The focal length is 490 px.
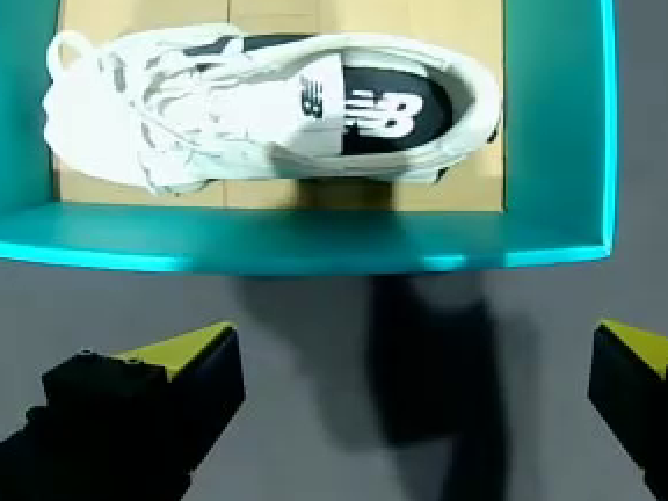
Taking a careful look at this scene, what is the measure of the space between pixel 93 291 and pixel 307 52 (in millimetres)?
260

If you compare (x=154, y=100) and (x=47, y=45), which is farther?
(x=47, y=45)

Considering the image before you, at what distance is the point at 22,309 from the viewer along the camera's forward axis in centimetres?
36.4

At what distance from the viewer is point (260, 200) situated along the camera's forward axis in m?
0.348

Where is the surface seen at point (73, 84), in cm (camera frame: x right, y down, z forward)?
(-16.5, -9.3, 26.2)

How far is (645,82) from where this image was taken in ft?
1.158

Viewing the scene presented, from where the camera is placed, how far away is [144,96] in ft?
0.817

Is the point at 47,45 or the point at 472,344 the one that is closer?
the point at 47,45

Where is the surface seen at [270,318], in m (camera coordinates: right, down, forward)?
(-0.049, 0.053, 0.375)

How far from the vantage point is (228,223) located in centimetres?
29.8

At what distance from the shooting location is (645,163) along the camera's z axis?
36.9 cm

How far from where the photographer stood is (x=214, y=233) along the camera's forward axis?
0.272 m

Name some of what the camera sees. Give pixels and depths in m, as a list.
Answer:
- white shoe (272, 110): 0.246 m

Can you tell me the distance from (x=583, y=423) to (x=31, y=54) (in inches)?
22.36

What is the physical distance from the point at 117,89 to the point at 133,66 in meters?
0.017

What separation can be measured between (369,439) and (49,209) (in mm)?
309

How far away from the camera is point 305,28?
0.327 metres

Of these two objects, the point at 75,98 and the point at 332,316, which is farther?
the point at 332,316
